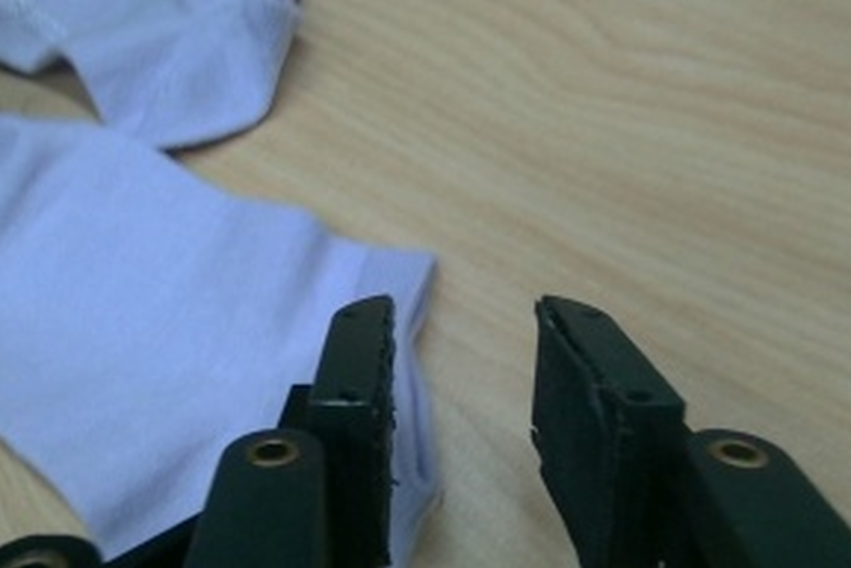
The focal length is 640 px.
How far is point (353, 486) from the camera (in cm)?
7.5
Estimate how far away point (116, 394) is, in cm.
14.7
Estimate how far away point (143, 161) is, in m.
0.184
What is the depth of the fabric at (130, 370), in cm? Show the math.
Physical span ≈ 8.8 cm
Edges: (77, 508), (204, 183)
Span in pixels = √((204 - 77)² + (508 - 183)²) = 349 px
Depth = focal length × physical span / span in pixels = 640 × 8.8 / 349 = 16.1 cm
